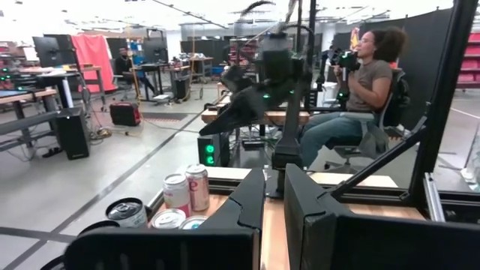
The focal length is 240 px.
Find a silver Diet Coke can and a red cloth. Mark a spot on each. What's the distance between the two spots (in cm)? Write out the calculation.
Silver Diet Coke can: at (175, 191), depth ~ 60.5 cm
Red cloth: at (91, 44), depth ~ 463.0 cm
Gap in the image plane ~ 333.6 cm
Depth gap = 463.0 - 60.5 = 402.5 cm
Total distance = sqrt(gap in the image plane**2 + depth gap**2) = sqrt(333.6**2 + 402.5**2) = 522.8 cm
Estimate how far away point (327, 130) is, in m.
2.061
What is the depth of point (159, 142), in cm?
375.3
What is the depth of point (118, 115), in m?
4.596
